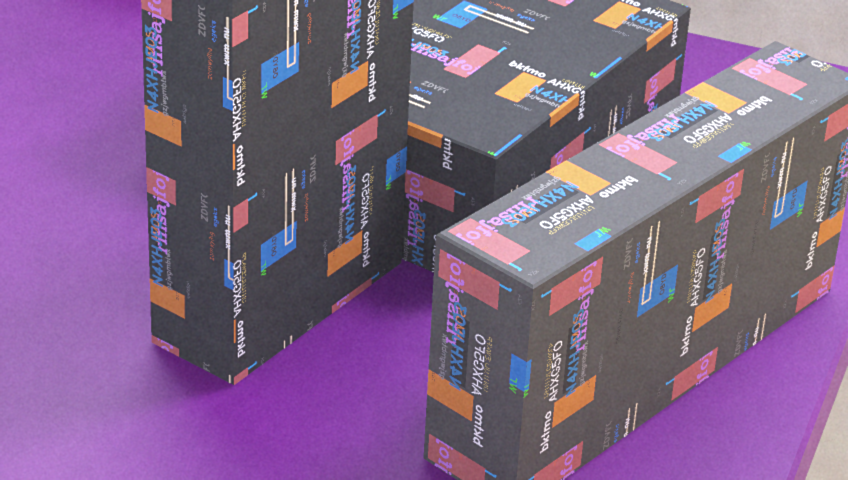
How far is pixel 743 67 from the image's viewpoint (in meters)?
0.789

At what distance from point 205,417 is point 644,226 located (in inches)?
6.48

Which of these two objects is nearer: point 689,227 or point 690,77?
point 689,227

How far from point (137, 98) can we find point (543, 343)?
297mm

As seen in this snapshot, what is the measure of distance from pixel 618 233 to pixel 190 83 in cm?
14.4

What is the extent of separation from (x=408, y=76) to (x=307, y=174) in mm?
58

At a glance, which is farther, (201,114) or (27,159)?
(27,159)

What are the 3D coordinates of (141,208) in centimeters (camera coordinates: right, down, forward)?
(-10.8, -1.2, 86.3)

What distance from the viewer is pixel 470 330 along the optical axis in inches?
27.70

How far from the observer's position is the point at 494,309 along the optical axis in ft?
2.269

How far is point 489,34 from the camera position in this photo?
0.864 meters

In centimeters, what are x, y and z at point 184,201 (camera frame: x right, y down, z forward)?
(-7.9, -1.3, 74.7)

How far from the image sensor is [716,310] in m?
0.773

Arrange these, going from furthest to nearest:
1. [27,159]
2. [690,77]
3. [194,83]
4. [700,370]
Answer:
1. [690,77]
2. [27,159]
3. [700,370]
4. [194,83]

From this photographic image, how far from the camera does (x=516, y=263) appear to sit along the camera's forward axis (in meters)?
0.685

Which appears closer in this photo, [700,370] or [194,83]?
[194,83]

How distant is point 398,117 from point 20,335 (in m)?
0.153

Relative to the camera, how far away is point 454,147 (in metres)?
0.801

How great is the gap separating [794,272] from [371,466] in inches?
6.85

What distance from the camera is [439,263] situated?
70.1cm

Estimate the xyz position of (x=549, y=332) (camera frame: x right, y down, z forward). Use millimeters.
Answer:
(39, 28, 694)

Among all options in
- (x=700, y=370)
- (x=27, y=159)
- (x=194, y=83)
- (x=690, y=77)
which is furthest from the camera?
(x=690, y=77)

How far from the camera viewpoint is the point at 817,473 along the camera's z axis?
1149 mm
